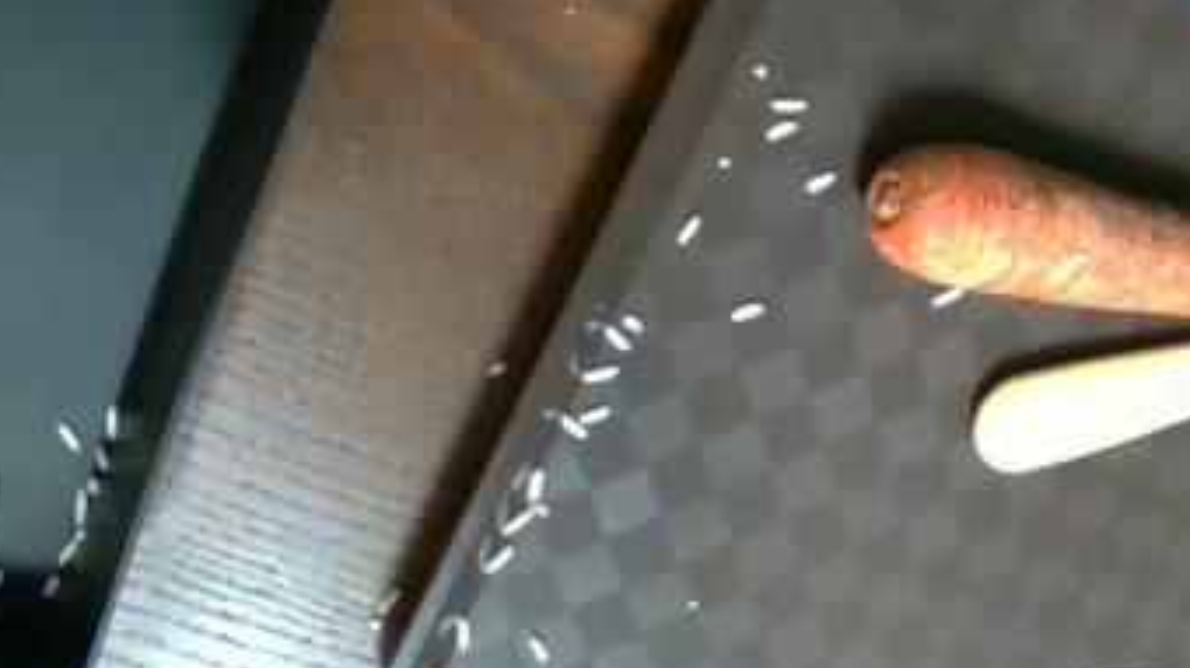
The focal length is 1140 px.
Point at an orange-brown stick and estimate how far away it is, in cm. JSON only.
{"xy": [992, 225], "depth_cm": 20.4}
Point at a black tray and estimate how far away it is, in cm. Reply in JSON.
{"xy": [827, 603], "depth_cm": 25.1}
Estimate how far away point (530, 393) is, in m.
0.22
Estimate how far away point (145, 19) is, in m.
0.19
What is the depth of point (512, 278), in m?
0.22
